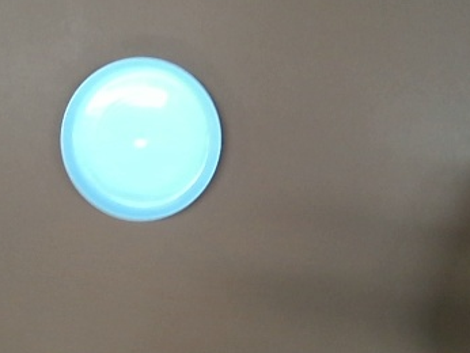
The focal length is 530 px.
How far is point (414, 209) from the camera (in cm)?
60.9
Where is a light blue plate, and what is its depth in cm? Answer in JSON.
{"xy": [141, 129], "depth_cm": 61.2}
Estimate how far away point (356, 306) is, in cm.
62.8
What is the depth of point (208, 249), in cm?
63.3
